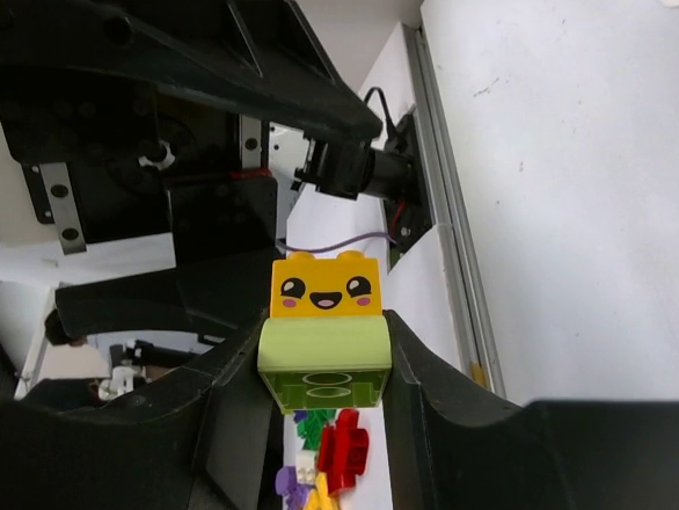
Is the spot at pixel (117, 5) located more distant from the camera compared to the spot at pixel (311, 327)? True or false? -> True
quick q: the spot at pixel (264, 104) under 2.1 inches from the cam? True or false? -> False
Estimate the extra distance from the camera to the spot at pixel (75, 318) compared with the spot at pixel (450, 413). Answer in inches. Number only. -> 5.0
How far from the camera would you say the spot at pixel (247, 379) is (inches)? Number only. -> 3.9
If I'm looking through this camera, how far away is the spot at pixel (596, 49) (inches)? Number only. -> 14.3
